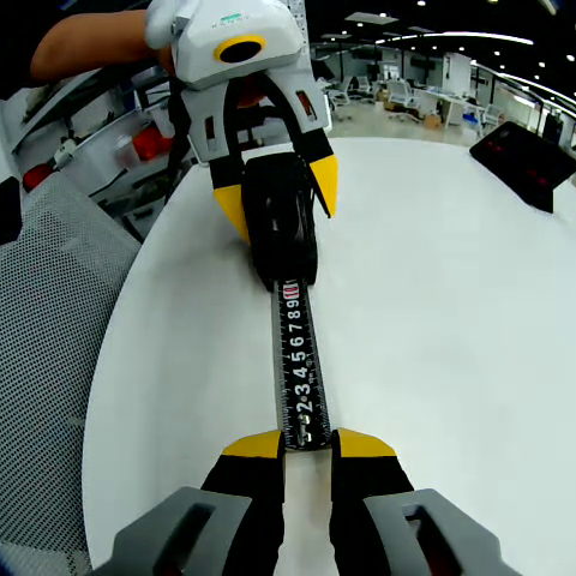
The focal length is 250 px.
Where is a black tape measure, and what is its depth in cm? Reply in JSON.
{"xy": [299, 375], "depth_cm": 13.5}
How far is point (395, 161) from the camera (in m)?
0.34
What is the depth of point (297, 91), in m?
0.13
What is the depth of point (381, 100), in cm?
325.3
